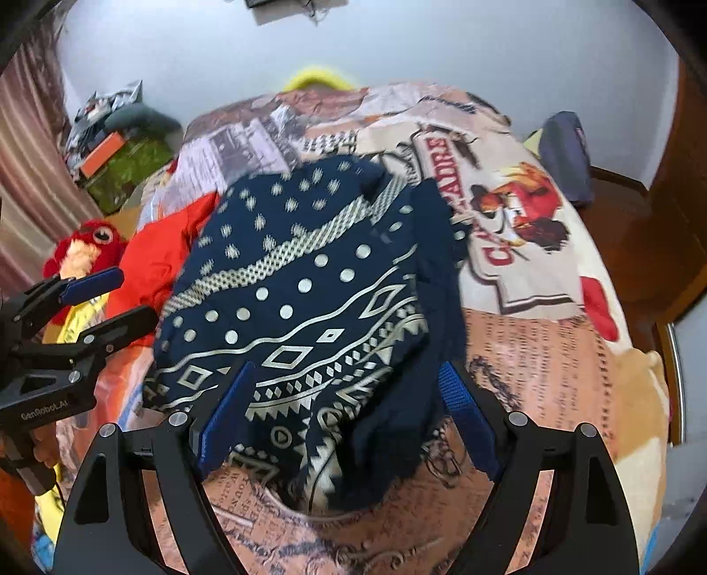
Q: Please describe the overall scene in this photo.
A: A navy garment with white dots, diamonds and zigzags lies on a bed covered with a printed sheet bearing text and pictures. Black gripper arms with blue pads reach in from the bottom and left edges. Red items lie to the left of the garment, a curtain hangs at the far left, and a pale wall stands behind the bed.
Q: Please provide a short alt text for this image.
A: Black robotic grippers with blue pads are positioned around a navy and white patterned garment on a printed bedsheet.
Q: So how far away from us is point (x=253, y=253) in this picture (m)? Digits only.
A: 0.17
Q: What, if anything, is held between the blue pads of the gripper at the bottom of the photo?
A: Nothing appears to be held.
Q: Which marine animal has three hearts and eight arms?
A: The octopus.
